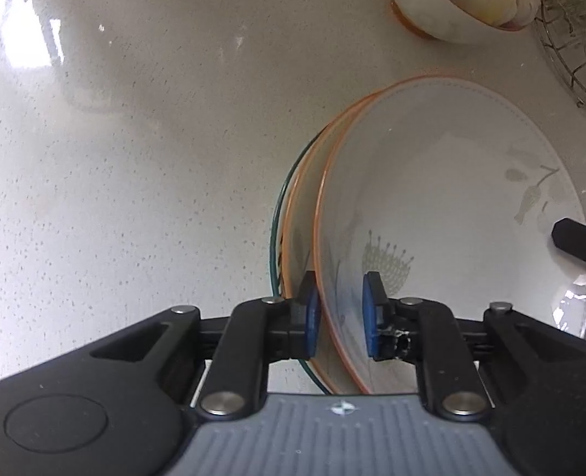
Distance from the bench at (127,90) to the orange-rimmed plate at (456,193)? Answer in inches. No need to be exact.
about 7 inches
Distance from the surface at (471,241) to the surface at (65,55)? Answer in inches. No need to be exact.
about 10 inches
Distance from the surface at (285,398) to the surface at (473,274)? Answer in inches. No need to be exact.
about 7 inches
